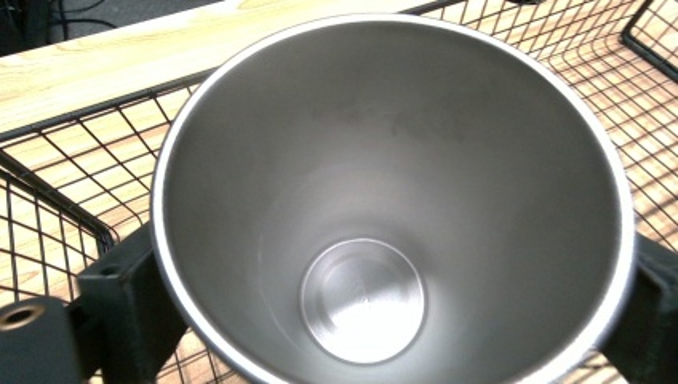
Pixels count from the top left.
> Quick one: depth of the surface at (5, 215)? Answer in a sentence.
From the look of it, the surface at (5, 215) is 18.4 cm from the camera.
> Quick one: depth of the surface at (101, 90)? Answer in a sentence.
From the look of it, the surface at (101, 90) is 22.8 cm from the camera.
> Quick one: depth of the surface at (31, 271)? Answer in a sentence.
From the look of it, the surface at (31, 271) is 16.9 cm from the camera.
